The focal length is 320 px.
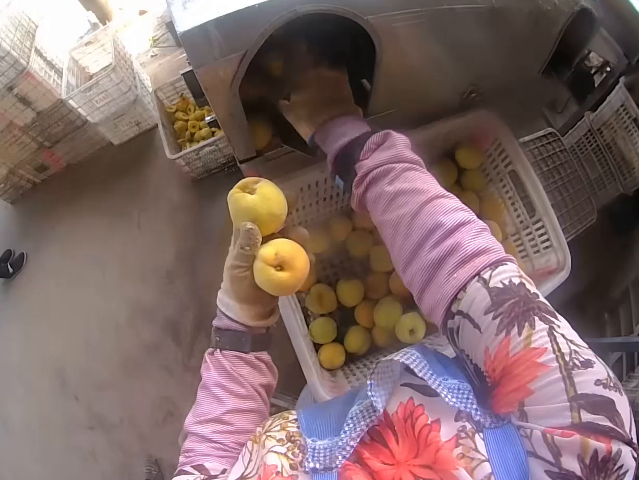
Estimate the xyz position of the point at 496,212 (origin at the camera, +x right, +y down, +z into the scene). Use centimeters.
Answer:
(38.9, -5.7, 61.9)

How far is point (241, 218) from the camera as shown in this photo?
12.48 inches

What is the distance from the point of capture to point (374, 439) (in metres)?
0.21

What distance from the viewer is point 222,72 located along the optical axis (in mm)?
267

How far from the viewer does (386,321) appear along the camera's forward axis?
24.75 inches

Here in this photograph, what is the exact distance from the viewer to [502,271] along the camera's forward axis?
231 millimetres

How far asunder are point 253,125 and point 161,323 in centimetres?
125.6

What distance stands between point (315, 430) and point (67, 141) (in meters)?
2.08

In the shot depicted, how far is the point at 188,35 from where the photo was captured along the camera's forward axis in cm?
23.4

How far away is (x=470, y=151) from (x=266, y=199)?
52.5 centimetres

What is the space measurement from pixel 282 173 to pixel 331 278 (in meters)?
0.34

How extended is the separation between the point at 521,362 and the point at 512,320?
0.107 ft

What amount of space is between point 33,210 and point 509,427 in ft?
8.51

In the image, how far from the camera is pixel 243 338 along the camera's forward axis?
0.33 metres

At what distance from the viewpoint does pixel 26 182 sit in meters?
1.56

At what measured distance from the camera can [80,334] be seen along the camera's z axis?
1.35 meters

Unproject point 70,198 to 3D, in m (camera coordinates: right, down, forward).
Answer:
(-1.586, -0.287, 1.607)

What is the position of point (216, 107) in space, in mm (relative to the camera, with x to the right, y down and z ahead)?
(-104, -142, 309)
